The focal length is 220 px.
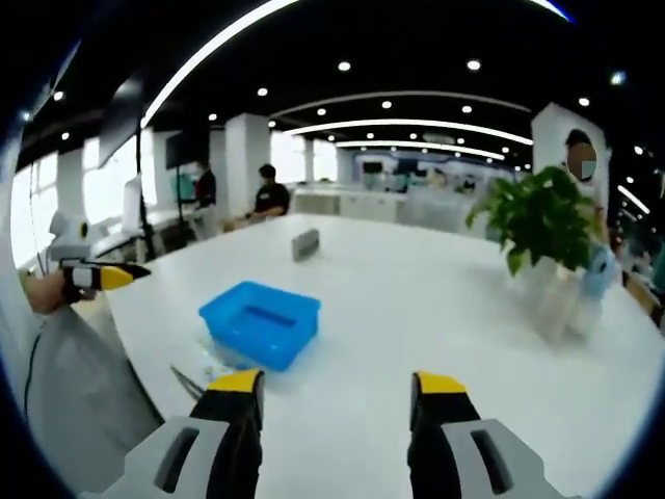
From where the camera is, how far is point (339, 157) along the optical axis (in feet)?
18.548

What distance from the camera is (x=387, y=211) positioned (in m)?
2.646

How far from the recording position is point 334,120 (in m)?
4.528

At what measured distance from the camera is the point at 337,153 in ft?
18.602

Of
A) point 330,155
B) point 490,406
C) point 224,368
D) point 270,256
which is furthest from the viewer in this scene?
point 330,155

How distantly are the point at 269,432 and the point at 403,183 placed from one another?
18.488ft

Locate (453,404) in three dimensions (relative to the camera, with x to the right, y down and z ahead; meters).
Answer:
(0.048, 0.058, 0.068)

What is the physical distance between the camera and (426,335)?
0.331 metres

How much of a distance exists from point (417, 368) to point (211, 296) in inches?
16.85

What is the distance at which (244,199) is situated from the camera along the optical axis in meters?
3.694

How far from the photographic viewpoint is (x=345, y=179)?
5.740 m

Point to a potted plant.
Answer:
(540, 222)

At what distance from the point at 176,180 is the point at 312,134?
4.955 m

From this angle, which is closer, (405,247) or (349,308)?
(349,308)

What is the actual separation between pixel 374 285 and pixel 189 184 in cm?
189.8

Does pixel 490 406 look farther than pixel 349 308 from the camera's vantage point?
No

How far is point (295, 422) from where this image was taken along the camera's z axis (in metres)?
0.194

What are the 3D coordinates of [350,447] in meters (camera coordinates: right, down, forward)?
(0.015, 0.185, 0.166)
